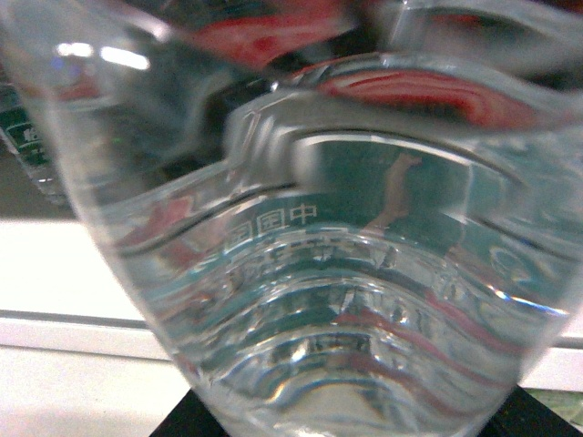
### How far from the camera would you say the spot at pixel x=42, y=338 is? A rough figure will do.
around 30 centimeters

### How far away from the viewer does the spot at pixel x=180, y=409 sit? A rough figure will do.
around 6 centimeters

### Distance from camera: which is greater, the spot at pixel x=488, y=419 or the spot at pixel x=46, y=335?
the spot at pixel x=46, y=335

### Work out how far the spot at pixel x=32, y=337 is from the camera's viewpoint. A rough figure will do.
around 30 centimeters

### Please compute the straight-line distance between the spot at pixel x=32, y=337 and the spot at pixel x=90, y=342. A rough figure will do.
around 5 centimeters

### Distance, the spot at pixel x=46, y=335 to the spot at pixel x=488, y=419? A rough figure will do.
around 34 centimeters

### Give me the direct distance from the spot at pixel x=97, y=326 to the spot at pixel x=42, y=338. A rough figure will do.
around 5 centimeters

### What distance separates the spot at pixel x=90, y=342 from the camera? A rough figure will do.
around 29 centimeters

